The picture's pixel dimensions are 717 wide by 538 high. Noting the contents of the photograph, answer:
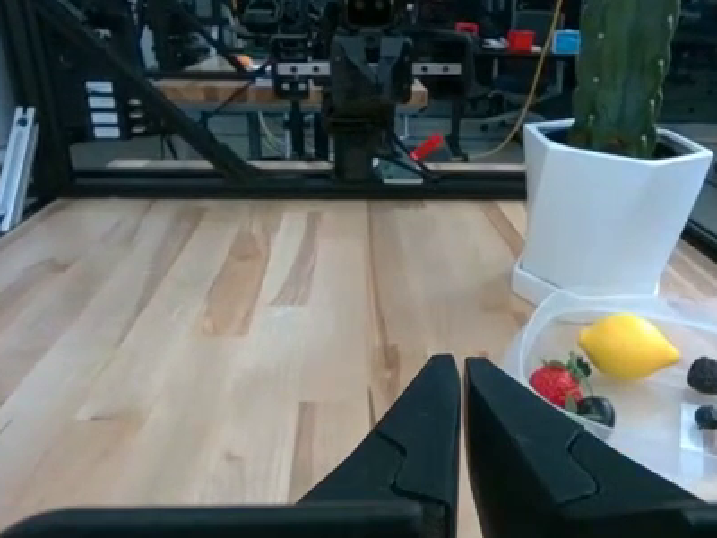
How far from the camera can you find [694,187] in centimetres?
41.4

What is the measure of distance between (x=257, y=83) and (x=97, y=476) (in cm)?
156.9

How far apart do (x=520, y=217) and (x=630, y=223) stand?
270mm

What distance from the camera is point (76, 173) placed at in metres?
0.770

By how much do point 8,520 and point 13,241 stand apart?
0.394 m

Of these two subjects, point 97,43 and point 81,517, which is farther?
point 97,43

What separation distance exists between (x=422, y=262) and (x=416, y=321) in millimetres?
114

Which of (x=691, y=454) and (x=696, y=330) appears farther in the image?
(x=696, y=330)

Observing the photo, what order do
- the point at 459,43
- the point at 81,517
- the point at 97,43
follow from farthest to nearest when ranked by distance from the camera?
1. the point at 97,43
2. the point at 459,43
3. the point at 81,517

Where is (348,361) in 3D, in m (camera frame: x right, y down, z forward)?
(-0.006, 0.064, 0.410)

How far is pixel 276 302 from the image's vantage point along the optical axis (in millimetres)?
493

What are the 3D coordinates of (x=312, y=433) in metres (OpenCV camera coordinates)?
(-0.026, 0.095, 0.343)

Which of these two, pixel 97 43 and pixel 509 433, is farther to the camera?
pixel 97 43

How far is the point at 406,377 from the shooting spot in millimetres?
392

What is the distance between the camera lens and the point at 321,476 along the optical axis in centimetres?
31.1

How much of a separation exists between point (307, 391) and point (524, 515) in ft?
1.041

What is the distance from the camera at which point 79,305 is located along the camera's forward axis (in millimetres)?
488

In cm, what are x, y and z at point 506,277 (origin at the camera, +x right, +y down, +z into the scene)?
(13.8, 0.7, 53.5)

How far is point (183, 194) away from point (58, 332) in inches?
12.63

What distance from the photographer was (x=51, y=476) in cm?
31.7

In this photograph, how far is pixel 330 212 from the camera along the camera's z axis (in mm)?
692

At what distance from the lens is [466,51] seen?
55.0 centimetres

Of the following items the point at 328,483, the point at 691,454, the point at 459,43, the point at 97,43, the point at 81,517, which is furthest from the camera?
the point at 97,43
